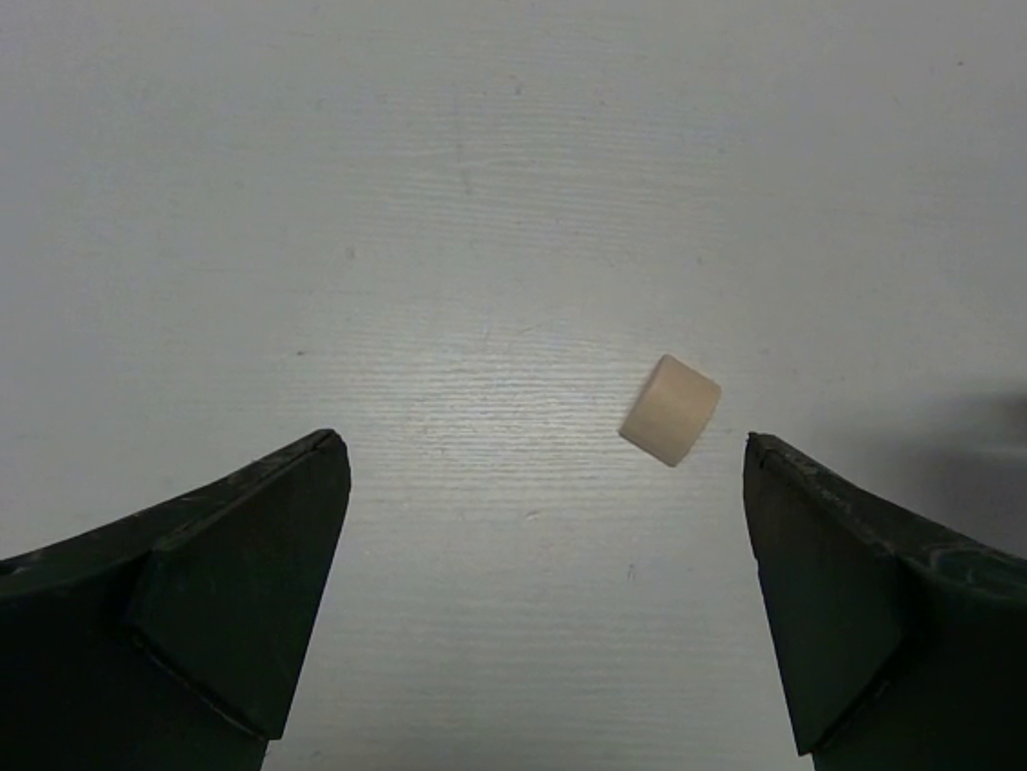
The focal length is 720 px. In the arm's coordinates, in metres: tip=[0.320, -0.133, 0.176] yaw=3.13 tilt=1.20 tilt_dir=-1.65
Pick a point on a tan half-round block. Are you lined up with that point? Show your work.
Tan half-round block: at (668, 417)
Going straight down, the gripper lands at: (491, 524)
Gap right in the picture: about 0.072 m
Gap up in the picture: about 0.045 m
Picture right, in the arm's axes = (cos(yaw), sin(yaw)) = (cos(3.13), sin(3.13)) = (-1.000, 0.012)
Picture up, in the arm's axes = (-sin(yaw), cos(yaw)) = (-0.012, -1.000)
Move = gap right * picture right + gap up * picture up = 0.072 * (-1.000, 0.012) + 0.045 * (-0.012, -1.000) = (-0.073, -0.044) m
Goal = tip + move = (0.320, -0.133) + (-0.073, -0.044) = (0.247, -0.177) m
Length of the move = sqrt((-0.073)^2 + (-0.044)^2) = 0.085 m
Lined up (within 0.02 m)? 0.085 >= 0.02, so no
